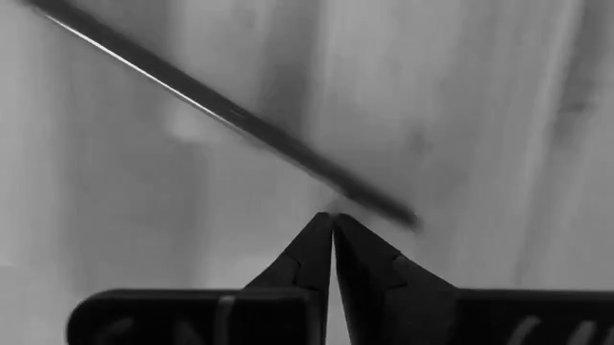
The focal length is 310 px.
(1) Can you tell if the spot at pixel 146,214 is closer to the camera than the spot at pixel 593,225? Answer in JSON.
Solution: {"estimate": true}
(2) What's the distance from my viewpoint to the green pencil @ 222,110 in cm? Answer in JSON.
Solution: {"estimate_cm": 9}
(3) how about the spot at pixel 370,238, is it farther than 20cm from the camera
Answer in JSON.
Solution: {"estimate": false}
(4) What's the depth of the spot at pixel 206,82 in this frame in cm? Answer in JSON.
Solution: {"estimate_cm": 9}
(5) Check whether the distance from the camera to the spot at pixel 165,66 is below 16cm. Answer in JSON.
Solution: {"estimate": true}
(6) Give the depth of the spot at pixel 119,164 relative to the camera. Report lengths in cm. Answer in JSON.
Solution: {"estimate_cm": 9}
